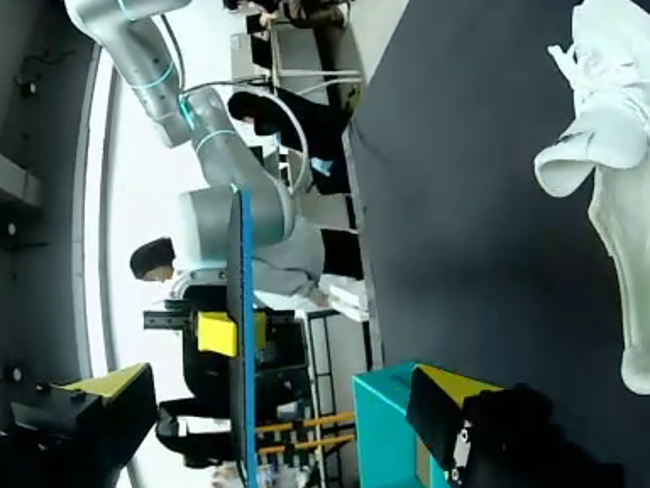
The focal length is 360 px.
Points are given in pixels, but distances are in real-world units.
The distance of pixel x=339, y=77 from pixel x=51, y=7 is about 3.492 meters.
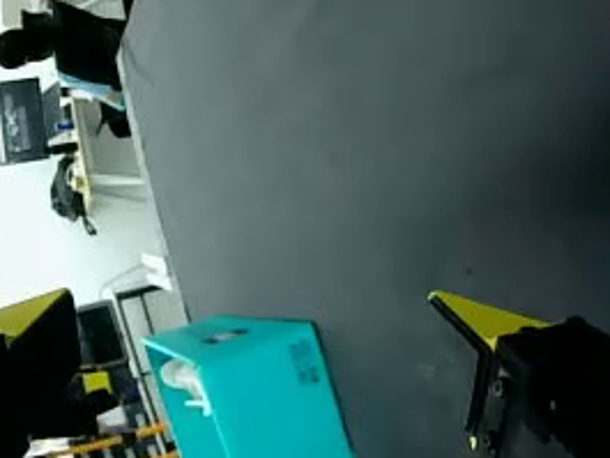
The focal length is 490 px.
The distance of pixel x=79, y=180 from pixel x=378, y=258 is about 2.585 meters.
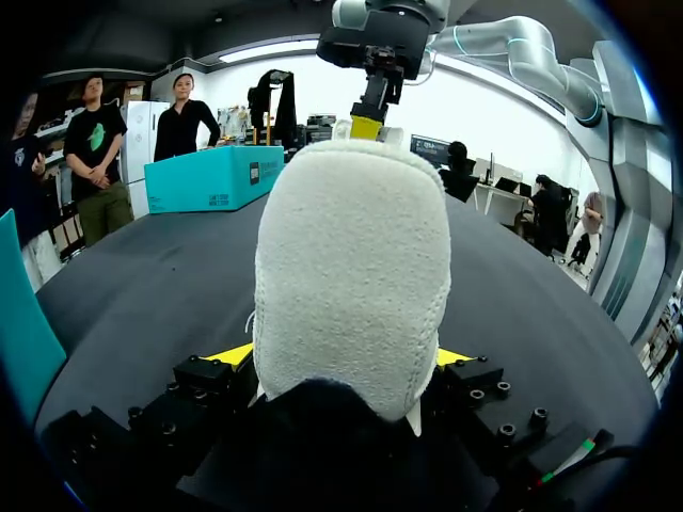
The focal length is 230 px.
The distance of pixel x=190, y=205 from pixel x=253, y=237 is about 0.267 meters.
